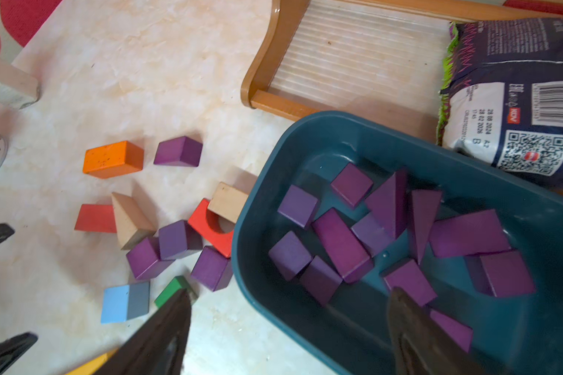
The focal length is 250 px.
<question>Cutting the print down the middle and keeping only the right piece, would you still have most of the snack bag located at 544,102?</question>
<answer>yes</answer>
<question>If you push the snack bag located at 544,102 toward the centre of the photo, on which side of it are you, left or right?</question>
<answer>right</answer>
